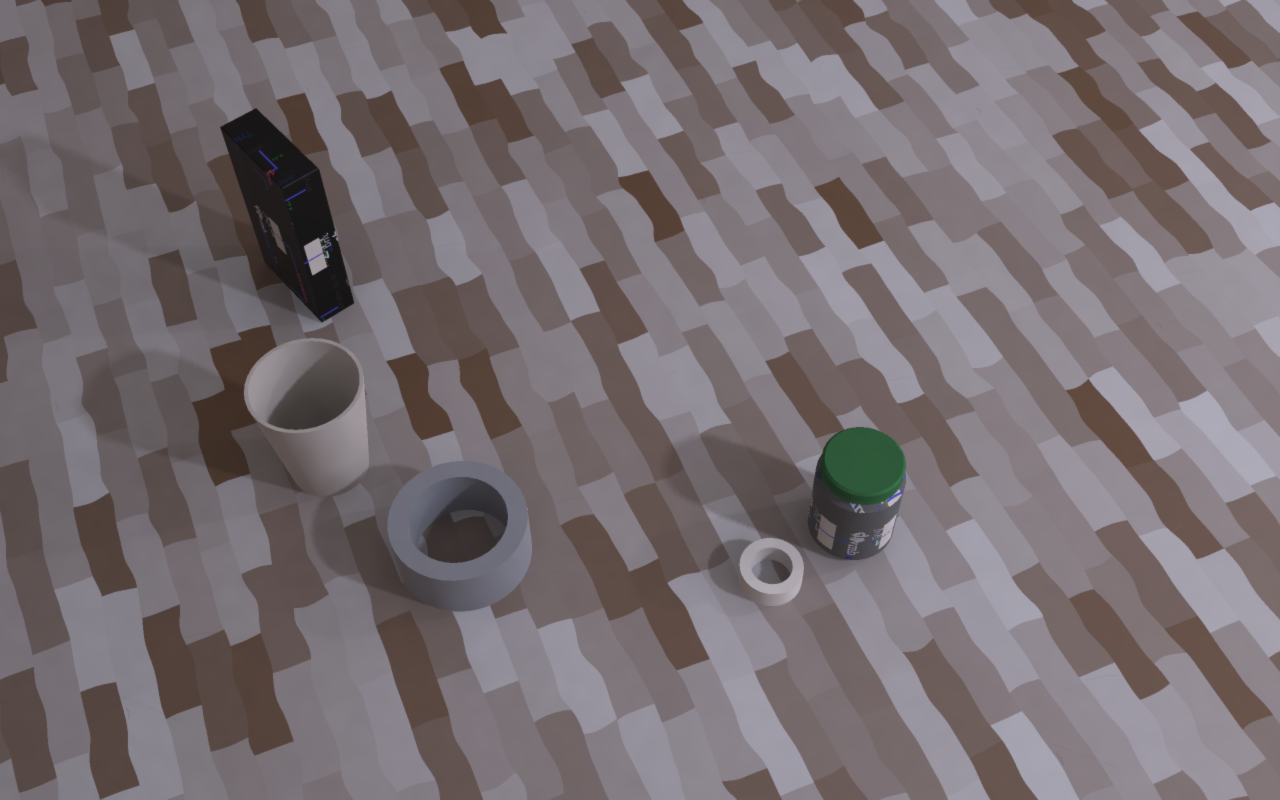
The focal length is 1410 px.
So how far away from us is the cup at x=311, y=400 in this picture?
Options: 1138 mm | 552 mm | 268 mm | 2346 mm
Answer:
1138 mm
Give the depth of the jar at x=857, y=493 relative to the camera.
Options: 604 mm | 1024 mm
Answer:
1024 mm
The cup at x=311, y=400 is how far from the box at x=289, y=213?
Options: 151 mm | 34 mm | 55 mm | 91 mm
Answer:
151 mm
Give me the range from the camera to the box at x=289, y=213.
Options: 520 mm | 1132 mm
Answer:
1132 mm
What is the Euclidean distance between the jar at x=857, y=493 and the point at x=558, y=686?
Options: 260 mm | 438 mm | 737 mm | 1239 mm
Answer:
260 mm
